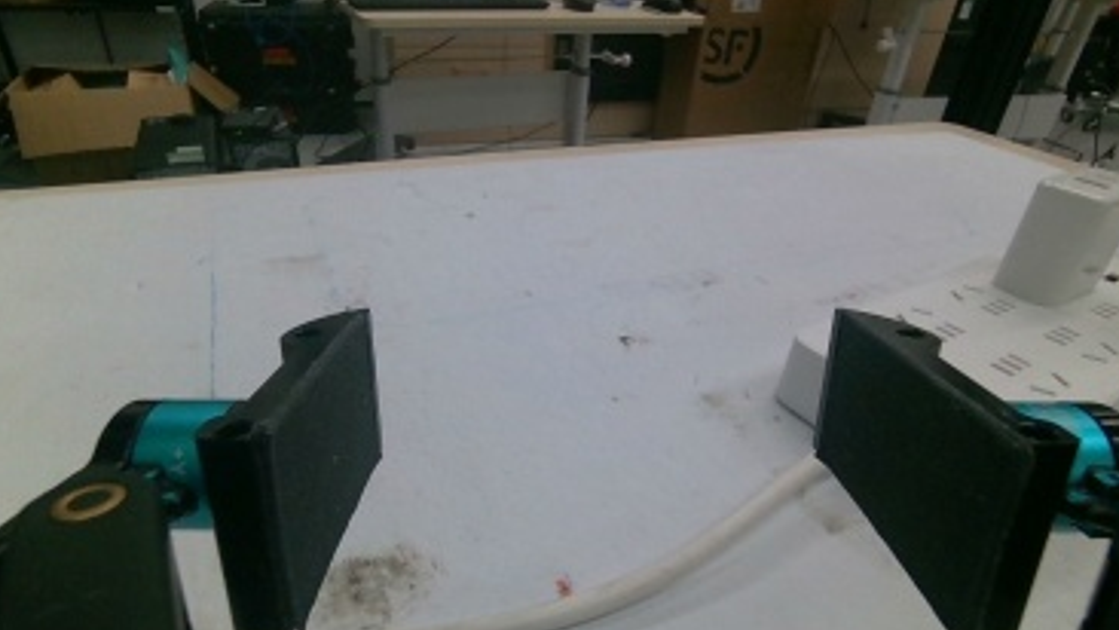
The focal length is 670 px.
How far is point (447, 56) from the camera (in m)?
2.24
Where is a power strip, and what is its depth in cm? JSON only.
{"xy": [1096, 350], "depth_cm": 25.5}
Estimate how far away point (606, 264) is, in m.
0.36
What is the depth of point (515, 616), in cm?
17.6
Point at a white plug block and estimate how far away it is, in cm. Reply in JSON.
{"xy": [1083, 206], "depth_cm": 26.8}
